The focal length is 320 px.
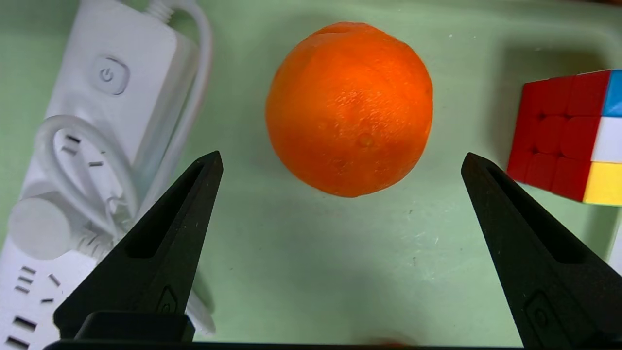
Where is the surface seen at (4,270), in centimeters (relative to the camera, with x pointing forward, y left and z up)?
(17.3, 17.0, -5.0)

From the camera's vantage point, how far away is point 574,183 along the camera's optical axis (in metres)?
0.140

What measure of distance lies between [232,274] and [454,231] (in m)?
0.144

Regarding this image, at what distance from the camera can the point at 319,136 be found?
12.6cm

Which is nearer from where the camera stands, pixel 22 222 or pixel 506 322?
pixel 22 222

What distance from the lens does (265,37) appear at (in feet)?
0.600

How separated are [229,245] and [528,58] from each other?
21.3 cm

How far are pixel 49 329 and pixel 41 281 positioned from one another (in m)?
0.027

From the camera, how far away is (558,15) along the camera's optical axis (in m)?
0.179

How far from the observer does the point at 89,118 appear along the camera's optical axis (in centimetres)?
15.6

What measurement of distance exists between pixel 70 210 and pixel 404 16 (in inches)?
8.16

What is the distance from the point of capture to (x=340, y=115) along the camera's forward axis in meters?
0.123

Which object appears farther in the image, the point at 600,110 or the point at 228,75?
the point at 228,75

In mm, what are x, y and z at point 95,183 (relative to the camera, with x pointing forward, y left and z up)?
(160, 112, -2)

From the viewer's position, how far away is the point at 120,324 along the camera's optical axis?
6.0 centimetres

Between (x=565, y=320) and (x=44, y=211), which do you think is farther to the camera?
(x=44, y=211)

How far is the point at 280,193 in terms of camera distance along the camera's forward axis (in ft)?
0.642
